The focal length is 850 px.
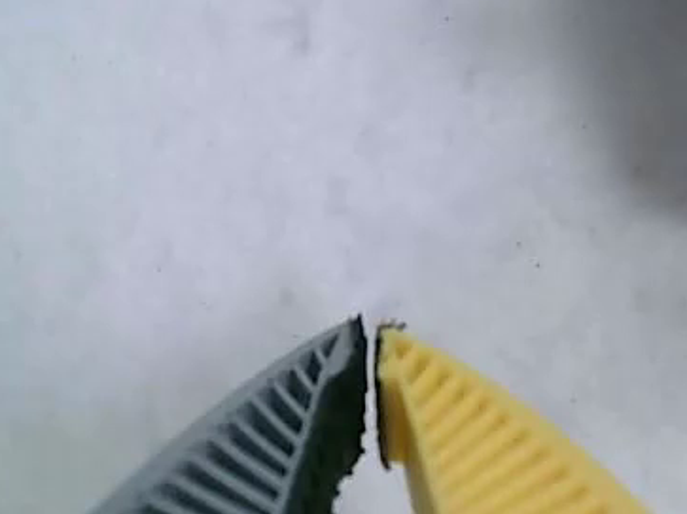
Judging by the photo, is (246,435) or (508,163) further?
(508,163)

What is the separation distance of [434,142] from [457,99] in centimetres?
1.5

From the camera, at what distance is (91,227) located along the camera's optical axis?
238 millimetres

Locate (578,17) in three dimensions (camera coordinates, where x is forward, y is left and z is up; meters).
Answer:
(0.227, -0.064, 0.066)

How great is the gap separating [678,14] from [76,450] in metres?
0.188

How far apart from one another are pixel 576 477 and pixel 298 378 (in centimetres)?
4.2

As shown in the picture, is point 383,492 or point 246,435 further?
point 383,492

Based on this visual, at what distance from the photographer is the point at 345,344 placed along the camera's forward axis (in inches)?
5.27

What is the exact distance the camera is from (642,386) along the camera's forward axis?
0.180 metres

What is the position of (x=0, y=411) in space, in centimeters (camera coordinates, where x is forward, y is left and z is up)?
(22.1, 8.3, -3.7)

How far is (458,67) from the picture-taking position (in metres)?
0.230

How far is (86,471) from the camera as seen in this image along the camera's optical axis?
0.681 feet

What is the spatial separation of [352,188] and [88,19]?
0.372 ft

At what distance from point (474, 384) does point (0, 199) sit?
0.574ft

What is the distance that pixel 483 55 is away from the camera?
0.754 feet

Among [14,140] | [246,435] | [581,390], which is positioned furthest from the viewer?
[14,140]

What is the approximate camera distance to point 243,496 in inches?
3.99

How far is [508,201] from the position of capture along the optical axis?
0.208m

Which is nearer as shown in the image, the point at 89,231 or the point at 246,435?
the point at 246,435

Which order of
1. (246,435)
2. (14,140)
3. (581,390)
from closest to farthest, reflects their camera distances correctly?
(246,435) < (581,390) < (14,140)

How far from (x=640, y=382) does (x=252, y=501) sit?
10.9cm

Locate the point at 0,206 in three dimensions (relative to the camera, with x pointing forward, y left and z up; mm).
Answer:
(249, 95, 14)

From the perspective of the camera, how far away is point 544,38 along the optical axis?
227 millimetres
